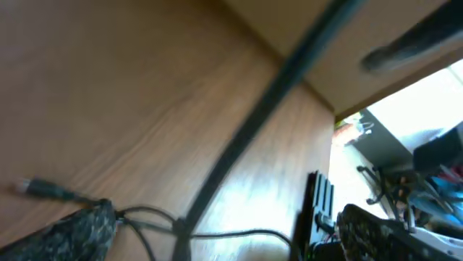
The approach depth from the fingertips to the plug near <43, 190> is about 13.0 cm.
The lateral shift required before the jaws line up with the plug near <43, 190> is 20.7 cm left.
